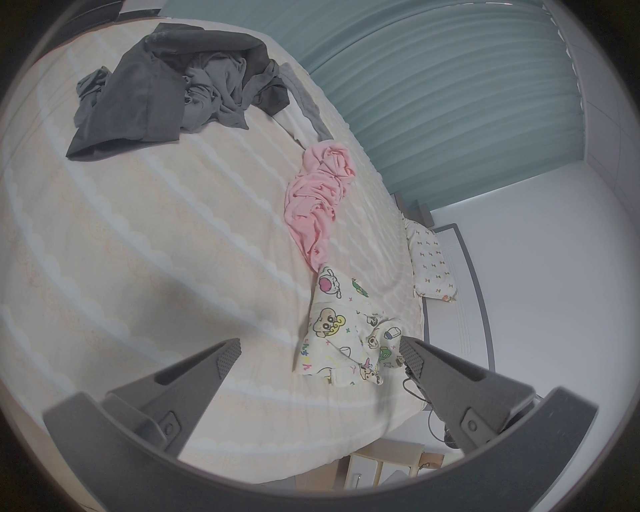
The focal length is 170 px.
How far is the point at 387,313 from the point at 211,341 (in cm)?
52.2

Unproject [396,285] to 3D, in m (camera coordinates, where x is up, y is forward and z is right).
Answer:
(-0.123, 0.671, 0.317)

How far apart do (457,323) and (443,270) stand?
0.40 m

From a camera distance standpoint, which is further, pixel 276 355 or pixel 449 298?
pixel 449 298

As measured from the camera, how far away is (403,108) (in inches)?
36.95

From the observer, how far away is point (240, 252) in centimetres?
21.0

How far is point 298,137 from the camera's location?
366 mm

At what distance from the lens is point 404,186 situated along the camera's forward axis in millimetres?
1501

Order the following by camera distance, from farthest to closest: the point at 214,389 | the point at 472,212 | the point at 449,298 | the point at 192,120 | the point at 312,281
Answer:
the point at 472,212 → the point at 449,298 → the point at 312,281 → the point at 192,120 → the point at 214,389

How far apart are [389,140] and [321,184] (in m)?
1.27

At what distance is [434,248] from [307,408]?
4.670 feet

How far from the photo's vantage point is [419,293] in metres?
1.02

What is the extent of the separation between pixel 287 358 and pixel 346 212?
40.4cm

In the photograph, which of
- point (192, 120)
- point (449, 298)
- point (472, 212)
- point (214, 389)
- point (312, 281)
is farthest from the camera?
point (472, 212)

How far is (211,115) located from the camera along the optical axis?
0.19m

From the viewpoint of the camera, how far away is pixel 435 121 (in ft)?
3.09

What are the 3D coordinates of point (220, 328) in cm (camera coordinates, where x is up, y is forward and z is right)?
(-7.7, 16.2, -10.5)

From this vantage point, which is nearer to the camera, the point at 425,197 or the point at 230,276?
the point at 230,276

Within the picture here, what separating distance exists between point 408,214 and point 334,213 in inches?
59.87

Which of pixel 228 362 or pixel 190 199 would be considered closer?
pixel 228 362

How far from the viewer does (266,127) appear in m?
0.31

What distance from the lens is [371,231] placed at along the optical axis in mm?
584

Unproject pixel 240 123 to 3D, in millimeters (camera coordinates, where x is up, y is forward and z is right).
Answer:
(238, 247, -141)
